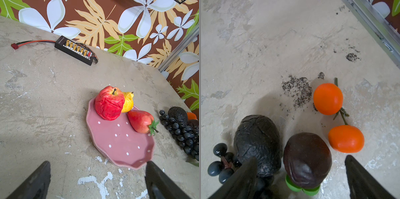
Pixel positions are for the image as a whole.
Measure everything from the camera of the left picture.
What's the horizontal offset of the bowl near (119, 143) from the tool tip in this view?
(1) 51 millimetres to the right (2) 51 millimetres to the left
(1) 51 millimetres to the right
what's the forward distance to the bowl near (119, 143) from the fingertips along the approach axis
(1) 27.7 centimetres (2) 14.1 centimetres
(2) 14.1 centimetres
